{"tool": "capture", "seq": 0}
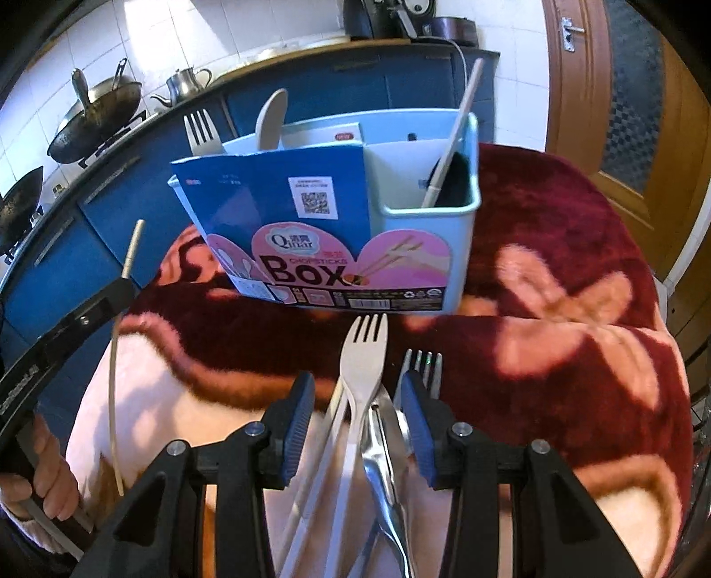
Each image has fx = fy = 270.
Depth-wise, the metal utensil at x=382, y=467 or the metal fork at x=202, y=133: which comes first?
the metal utensil

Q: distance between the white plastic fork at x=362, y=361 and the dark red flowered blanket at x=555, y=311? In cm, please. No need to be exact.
approx. 16 centimeters

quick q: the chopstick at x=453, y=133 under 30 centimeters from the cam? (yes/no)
yes

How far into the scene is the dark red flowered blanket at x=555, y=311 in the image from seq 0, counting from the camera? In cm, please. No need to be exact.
approx. 17 centimeters

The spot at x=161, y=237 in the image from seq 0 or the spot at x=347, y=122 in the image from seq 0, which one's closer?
the spot at x=347, y=122 in the image from seq 0

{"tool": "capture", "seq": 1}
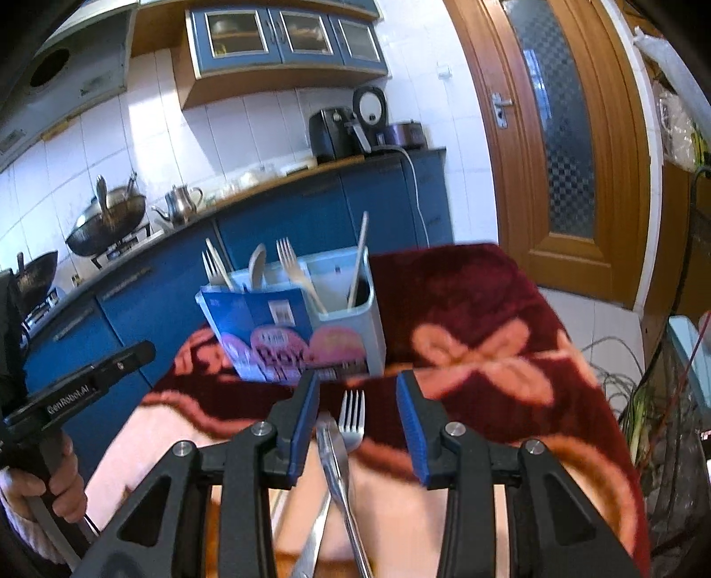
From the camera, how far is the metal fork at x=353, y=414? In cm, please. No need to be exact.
approx. 23 centimeters

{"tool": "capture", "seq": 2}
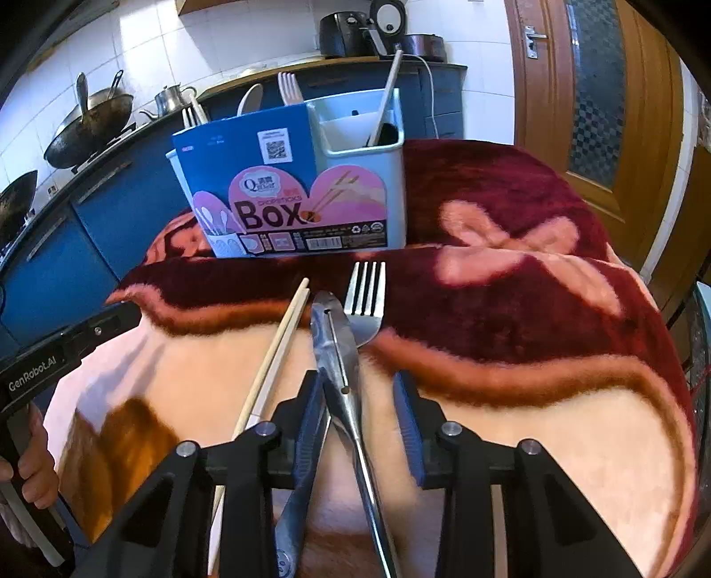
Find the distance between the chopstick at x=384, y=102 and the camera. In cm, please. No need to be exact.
approx. 16 centimeters

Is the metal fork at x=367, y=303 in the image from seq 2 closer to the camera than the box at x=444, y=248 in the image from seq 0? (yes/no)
no

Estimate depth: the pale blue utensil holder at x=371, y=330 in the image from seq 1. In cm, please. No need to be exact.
approx. 25 centimeters

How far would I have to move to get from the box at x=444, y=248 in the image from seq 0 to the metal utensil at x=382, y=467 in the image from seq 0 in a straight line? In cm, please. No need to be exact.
approx. 11 centimeters

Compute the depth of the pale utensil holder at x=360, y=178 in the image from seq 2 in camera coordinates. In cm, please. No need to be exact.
approx. 16 centimeters

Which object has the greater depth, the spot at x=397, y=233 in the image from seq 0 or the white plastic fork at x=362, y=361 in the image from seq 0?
the white plastic fork at x=362, y=361 in the image from seq 0

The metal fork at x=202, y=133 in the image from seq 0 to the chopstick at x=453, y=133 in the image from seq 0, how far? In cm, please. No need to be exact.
approx. 18 centimeters

